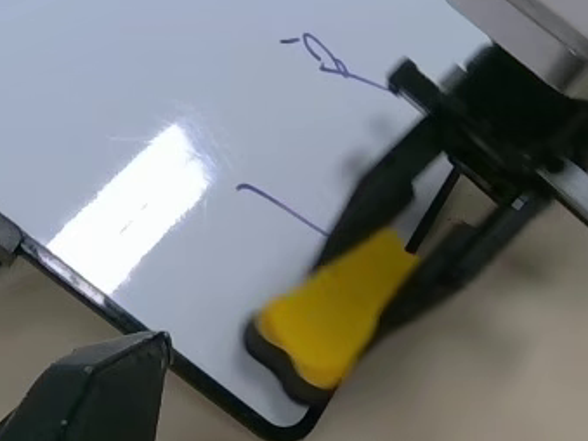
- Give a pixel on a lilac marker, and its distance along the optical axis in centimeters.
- no lilac marker visible
- How far from the camera would you say the spot at (160, 105) is?
- 24.7 centimeters
- Do you see an eraser anywhere?
- yes
- How far off is the spot at (202, 52) from whoever took this picture?
- 26.6 centimeters
